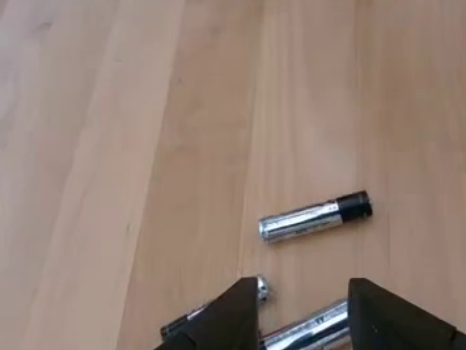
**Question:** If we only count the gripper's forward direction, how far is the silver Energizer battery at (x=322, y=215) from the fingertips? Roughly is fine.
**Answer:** around 0.05 m

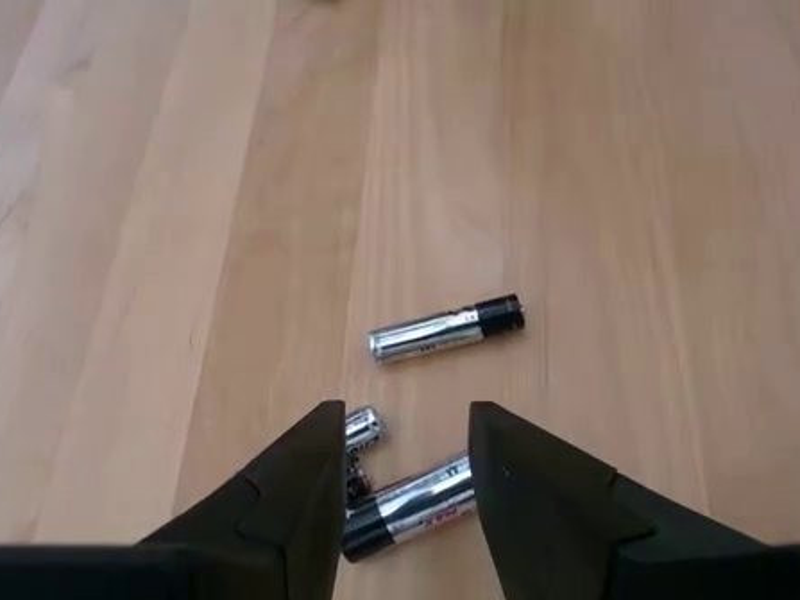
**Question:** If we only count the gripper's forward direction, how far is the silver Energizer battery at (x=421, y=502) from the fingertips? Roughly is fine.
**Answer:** around 0.02 m

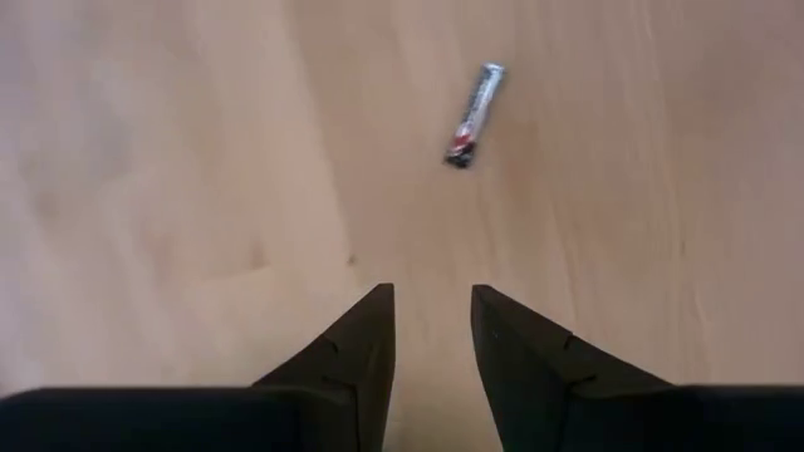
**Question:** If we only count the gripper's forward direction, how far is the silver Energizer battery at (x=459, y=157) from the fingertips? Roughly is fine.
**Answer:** around 0.08 m

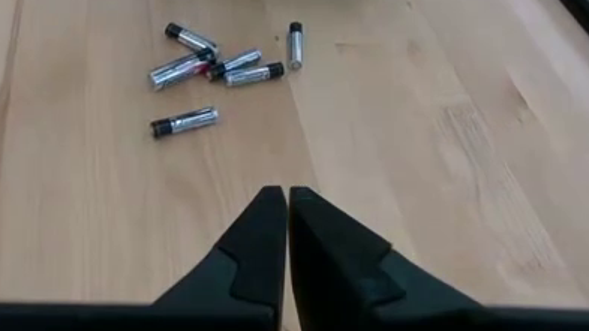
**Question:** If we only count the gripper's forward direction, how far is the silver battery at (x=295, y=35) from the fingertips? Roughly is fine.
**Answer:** around 0.28 m

